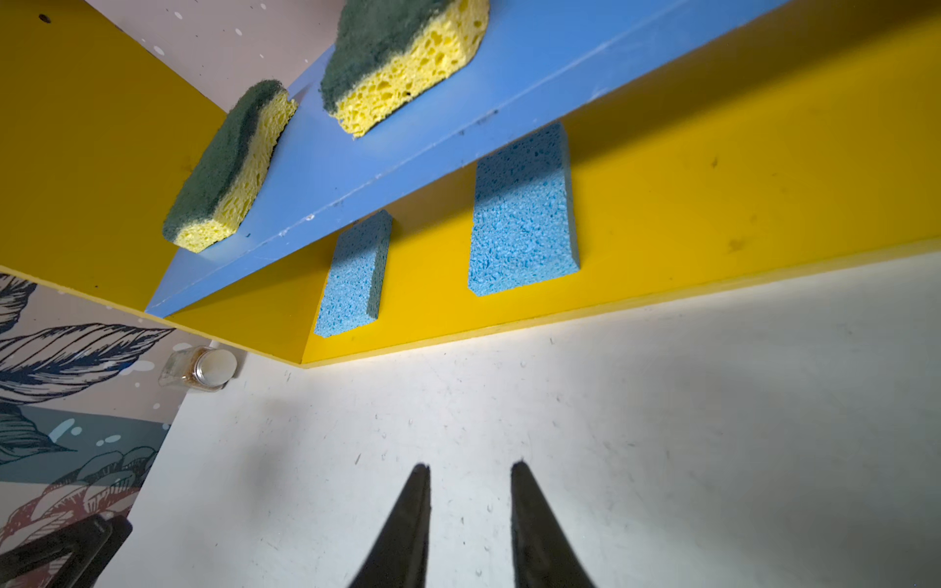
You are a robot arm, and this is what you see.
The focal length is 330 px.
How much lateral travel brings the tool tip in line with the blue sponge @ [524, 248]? right by 39 millimeters
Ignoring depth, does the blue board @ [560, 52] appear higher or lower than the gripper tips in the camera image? higher
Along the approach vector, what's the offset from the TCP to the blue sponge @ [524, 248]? ~147 millimeters
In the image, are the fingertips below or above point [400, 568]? above
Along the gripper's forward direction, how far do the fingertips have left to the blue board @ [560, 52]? ~46 millimeters
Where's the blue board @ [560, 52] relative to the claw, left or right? right
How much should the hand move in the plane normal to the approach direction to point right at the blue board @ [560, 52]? right by 26 millimeters, up by 101 millimeters
